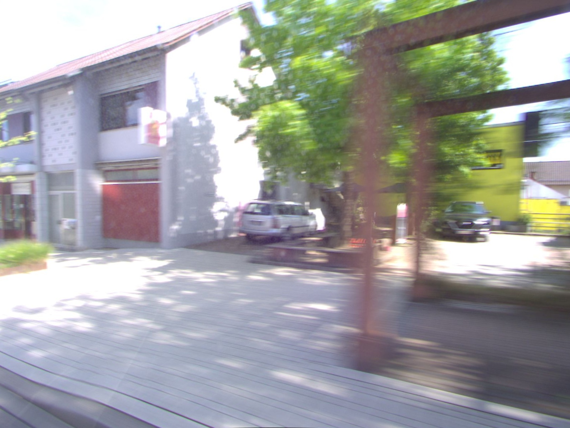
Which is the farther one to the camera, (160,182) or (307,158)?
(160,182)

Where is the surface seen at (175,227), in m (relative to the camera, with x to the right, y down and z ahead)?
(-3.76, 0.44, 11.82)

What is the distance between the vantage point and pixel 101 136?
501 inches

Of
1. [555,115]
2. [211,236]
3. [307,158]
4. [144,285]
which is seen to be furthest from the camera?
[211,236]

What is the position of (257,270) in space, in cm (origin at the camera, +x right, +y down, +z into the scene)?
(-63, 121, 782)

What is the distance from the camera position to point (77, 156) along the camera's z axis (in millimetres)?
12572

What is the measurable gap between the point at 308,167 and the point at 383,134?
8.76 ft

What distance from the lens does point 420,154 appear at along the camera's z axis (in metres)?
5.71

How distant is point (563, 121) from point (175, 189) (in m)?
10.1

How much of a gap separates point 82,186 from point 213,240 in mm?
5275

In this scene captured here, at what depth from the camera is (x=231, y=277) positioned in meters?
7.17

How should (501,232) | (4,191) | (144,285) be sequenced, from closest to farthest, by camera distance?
1. (144,285)
2. (4,191)
3. (501,232)

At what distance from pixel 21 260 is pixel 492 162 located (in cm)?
1053

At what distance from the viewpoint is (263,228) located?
12.0 meters

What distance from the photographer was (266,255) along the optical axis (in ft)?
28.1

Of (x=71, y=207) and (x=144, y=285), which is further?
(x=71, y=207)

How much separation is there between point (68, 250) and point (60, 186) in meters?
2.76

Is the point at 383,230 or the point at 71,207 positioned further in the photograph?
the point at 71,207

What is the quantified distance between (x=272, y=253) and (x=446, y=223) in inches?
388

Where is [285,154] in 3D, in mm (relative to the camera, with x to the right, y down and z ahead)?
(2, -1354, 8391)

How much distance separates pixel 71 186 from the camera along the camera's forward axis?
12.5 metres

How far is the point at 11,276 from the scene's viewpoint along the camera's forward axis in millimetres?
7695

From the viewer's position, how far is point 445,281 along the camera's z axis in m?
6.67
